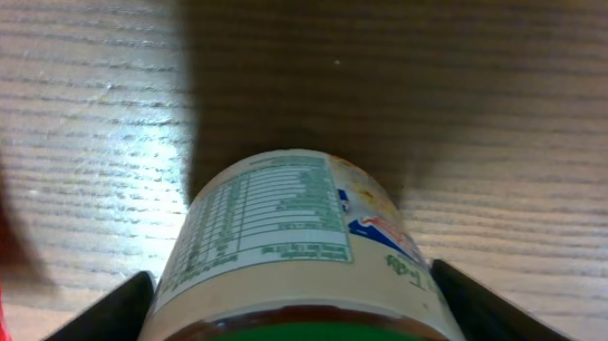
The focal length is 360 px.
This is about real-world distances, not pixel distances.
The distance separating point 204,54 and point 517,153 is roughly 9.4 cm.
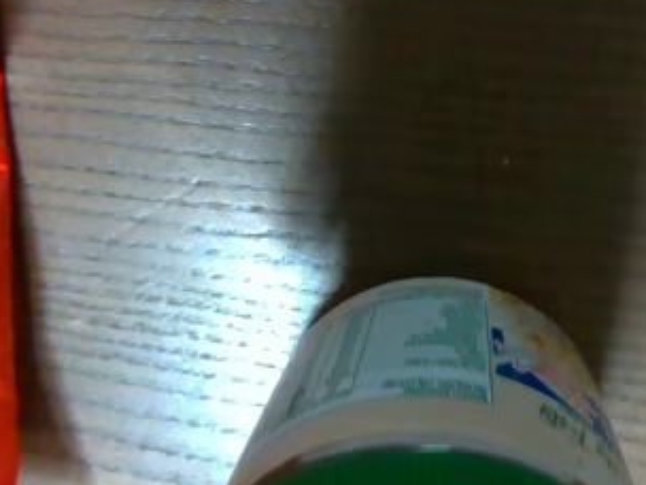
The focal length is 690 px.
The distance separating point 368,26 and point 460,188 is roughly 3.4 cm.
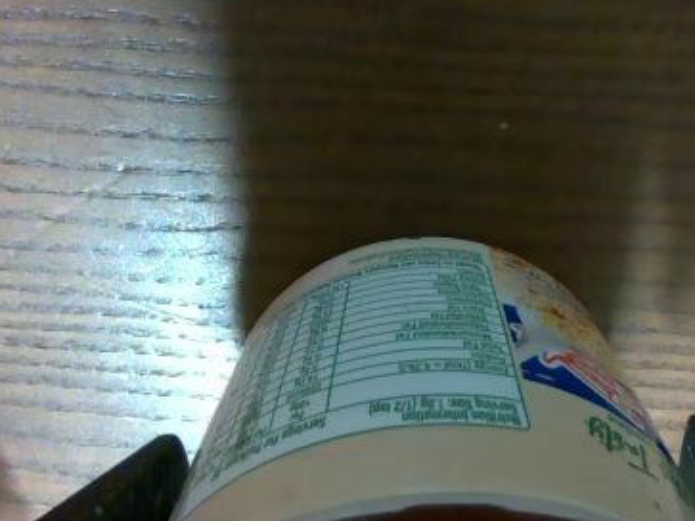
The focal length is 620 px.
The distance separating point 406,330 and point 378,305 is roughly 0.8 cm.
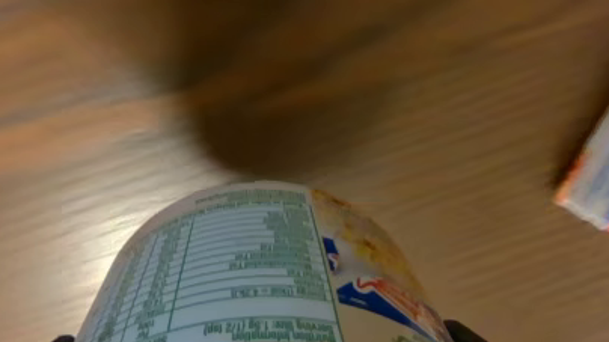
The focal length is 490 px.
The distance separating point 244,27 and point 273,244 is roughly 8.9 cm.
